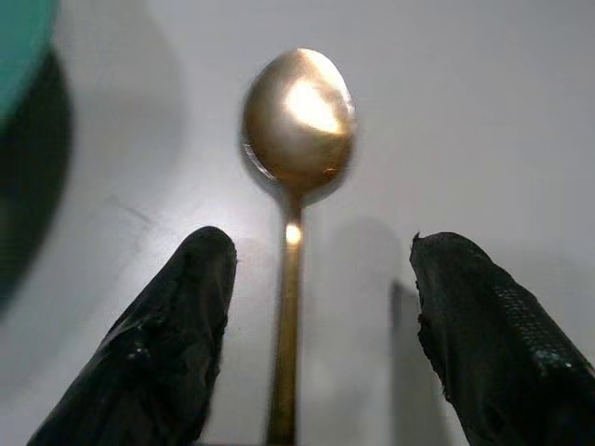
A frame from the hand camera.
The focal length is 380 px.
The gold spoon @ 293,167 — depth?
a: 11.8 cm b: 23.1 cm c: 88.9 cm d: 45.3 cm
a
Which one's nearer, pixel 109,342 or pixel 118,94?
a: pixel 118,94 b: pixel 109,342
b
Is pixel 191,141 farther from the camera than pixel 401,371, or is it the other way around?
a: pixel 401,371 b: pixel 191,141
b
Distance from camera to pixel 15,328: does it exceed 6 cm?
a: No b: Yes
b
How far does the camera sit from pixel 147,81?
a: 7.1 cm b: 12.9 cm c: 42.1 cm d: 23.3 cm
b
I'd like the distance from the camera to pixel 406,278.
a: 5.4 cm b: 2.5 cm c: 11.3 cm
c
